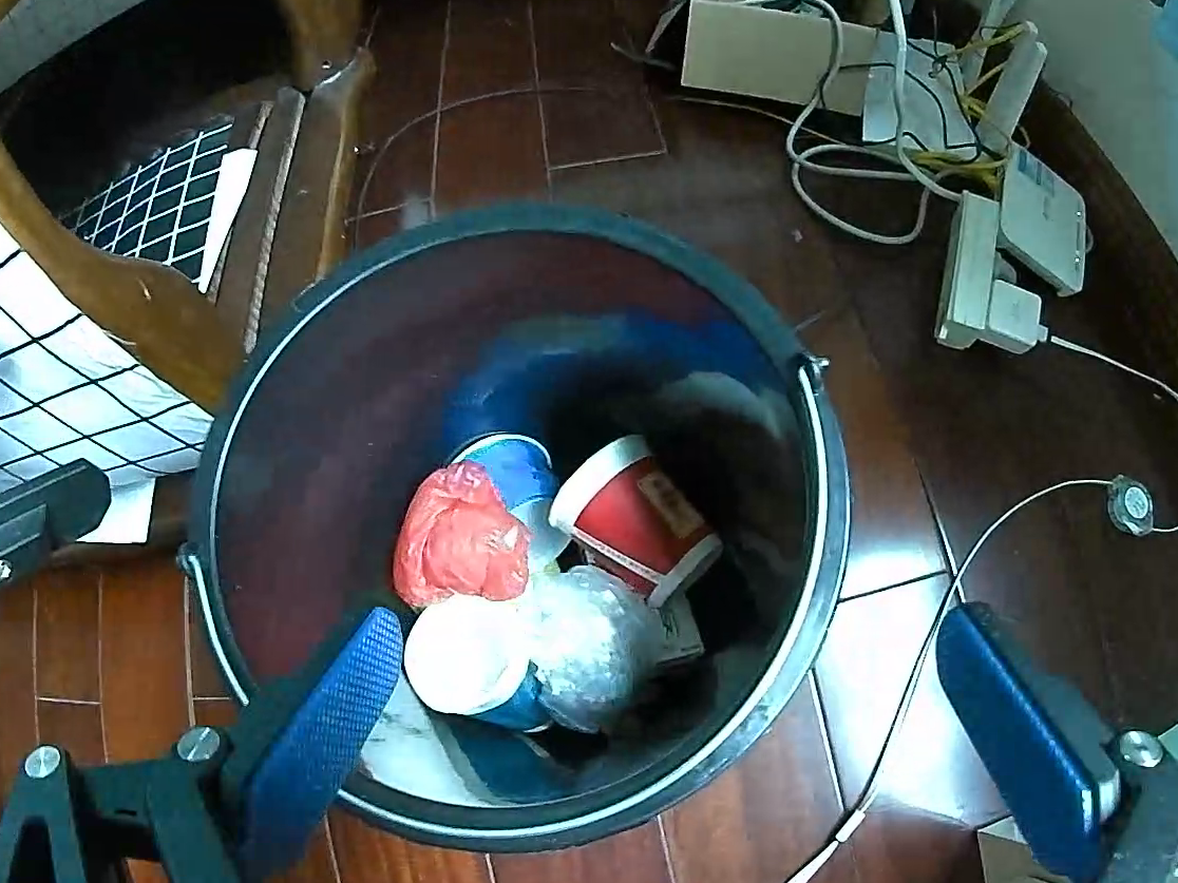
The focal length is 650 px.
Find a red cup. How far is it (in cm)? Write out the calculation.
Pixel: (621, 506)
Edge pixels: (584, 463), (680, 588)
Size in the image = √((680 - 584)² + (588 - 463)²) = 158 px
Actual size ≈ 8.4 cm
Depth = focal length · actual size / size in the image = 650 · 8.4 / 158 = 34.6 cm
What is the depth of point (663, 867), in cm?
34.8
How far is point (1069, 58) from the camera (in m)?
0.524
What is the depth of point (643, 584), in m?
0.338
